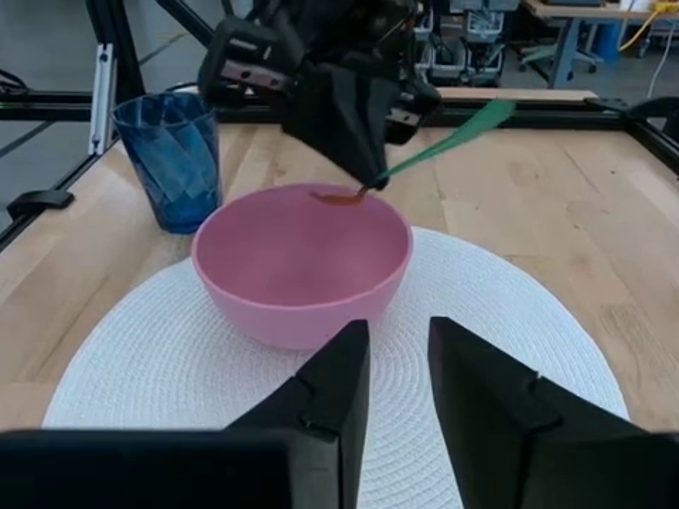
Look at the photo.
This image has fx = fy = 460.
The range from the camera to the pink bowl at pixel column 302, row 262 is 15.4 inches.
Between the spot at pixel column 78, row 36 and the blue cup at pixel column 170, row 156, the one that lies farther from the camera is the spot at pixel column 78, row 36.
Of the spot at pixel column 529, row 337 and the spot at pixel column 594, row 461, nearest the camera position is the spot at pixel column 594, row 461.
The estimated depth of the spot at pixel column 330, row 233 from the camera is 15.1 inches.
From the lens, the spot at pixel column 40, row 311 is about 14.4 inches away.
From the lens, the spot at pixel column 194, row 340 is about 13.2 inches away.
